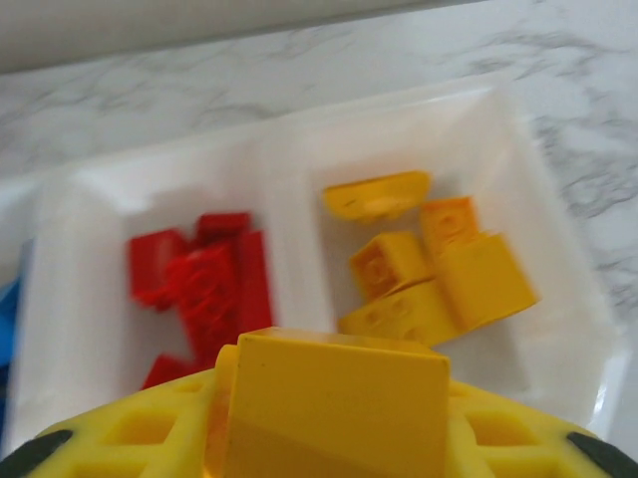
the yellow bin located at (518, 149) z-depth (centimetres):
18.2
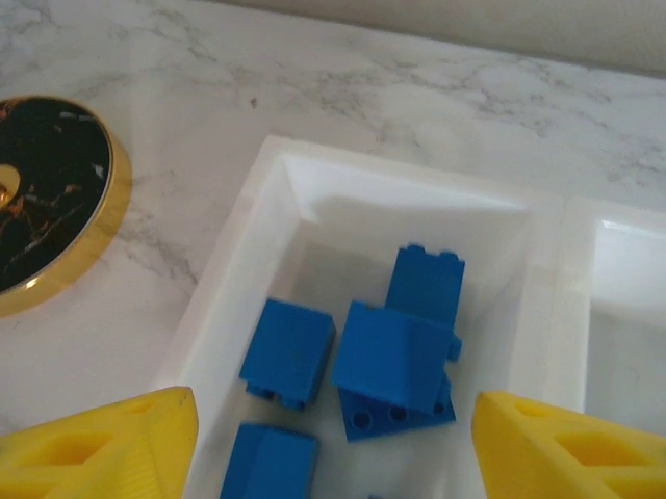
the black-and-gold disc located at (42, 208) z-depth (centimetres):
24.0
